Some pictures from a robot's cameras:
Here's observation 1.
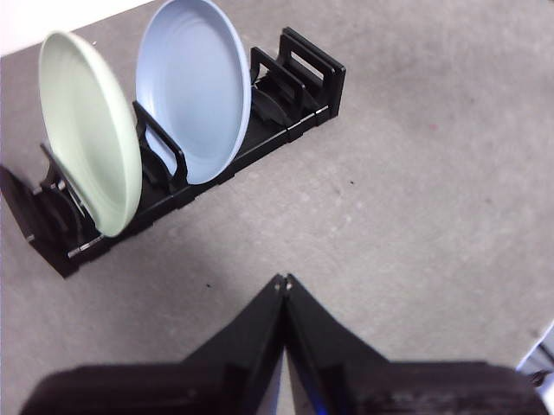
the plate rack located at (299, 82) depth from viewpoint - 48.3 centimeters
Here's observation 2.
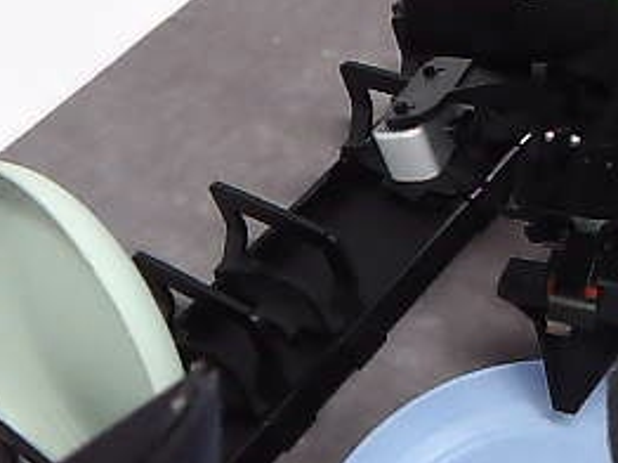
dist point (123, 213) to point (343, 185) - 16.9 centimeters
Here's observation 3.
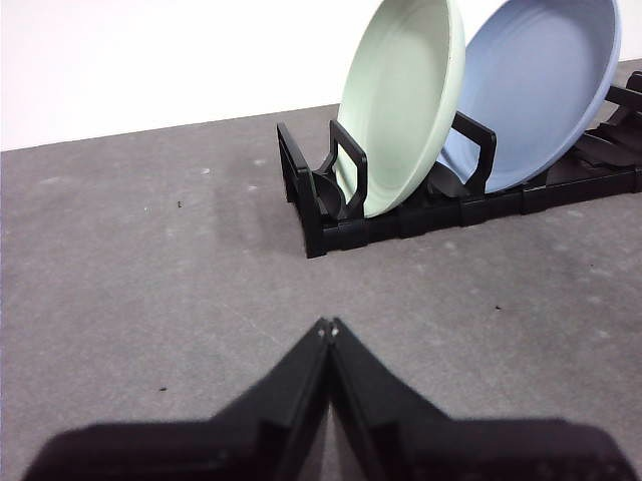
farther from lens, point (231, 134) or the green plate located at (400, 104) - point (231, 134)
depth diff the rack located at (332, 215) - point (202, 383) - 11.9 centimeters
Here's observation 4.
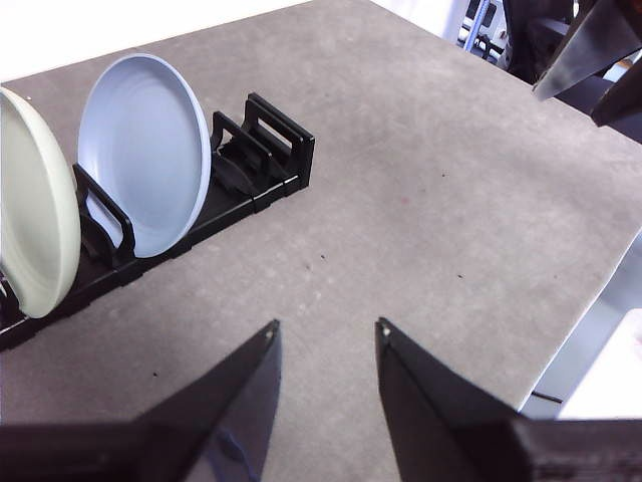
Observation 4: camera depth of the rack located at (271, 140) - 59.1 centimeters
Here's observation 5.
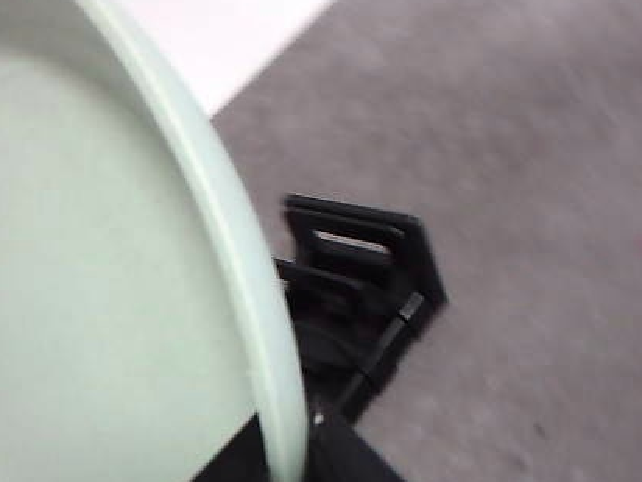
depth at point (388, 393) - 46.1 centimeters
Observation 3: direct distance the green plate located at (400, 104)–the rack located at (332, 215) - 11.6 centimeters
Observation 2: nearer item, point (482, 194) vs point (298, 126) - point (482, 194)
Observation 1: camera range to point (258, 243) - 43.8 centimeters
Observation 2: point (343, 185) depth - 67.1 centimeters
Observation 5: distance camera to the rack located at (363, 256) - 50.4 centimeters
